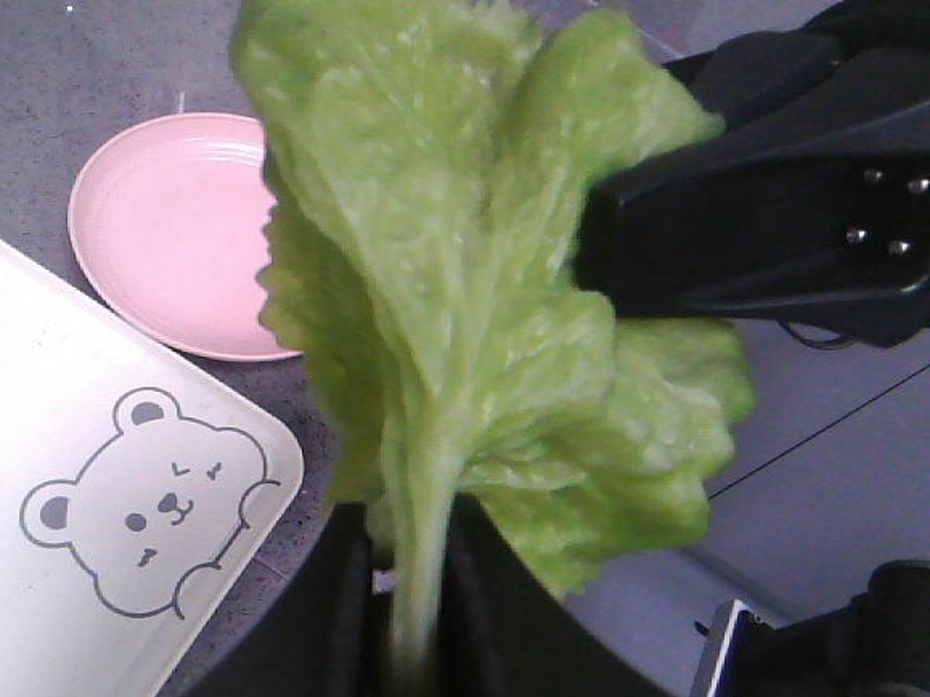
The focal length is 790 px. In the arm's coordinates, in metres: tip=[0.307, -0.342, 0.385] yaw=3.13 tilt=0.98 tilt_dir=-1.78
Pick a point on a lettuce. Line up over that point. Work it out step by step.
Lettuce: at (442, 137)
Going straight down, the gripper lands at: (399, 547)
Gap right in the image ≈ -0.005 m, after correcting for the viewing angle (in raw pixels, the point is right of the landing spot)
Gap up in the image ≈ 0.051 m
Image right, in the arm's axes = (cos(yaw), sin(yaw)) = (cos(3.13), sin(3.13)) = (-1.000, 0.012)
Image up, in the arm's axes = (-sin(yaw), cos(yaw)) = (-0.012, -1.000)
Move = gap right * image right + gap up * image up = -0.005 * (-1.000, 0.012) + 0.051 * (-0.012, -1.000) = (0.004, -0.051) m
Target = tip + move = (0.307, -0.342) + (0.004, -0.051) = (0.311, -0.393) m
Length of the move = sqrt(0.004^2 + (-0.051)^2) = 0.051 m
Lined up already (within 0.02 m)? 0.051 >= 0.02, so no
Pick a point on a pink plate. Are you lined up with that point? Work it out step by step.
Pink plate: at (171, 201)
Going straight down, the gripper lands at: (399, 547)
Gap right in the image ≈ -0.059 m
Gap up in the image ≈ 0.324 m
Image right, in the arm's axes = (cos(yaw), sin(yaw)) = (cos(3.13), sin(3.13)) = (-1.000, 0.012)
Image up, in the arm's axes = (-sin(yaw), cos(yaw)) = (-0.012, -1.000)
Move = gap right * image right + gap up * image up = -0.059 * (-1.000, 0.012) + 0.324 * (-0.012, -1.000) = (0.055, -0.325) m
Target = tip + move = (0.307, -0.342) + (0.055, -0.325) = (0.362, -0.667) m
Length of the move = sqrt(0.055^2 + (-0.325)^2) = 0.330 m
Lined up (within 0.02 m)? 0.330 >= 0.02, so no
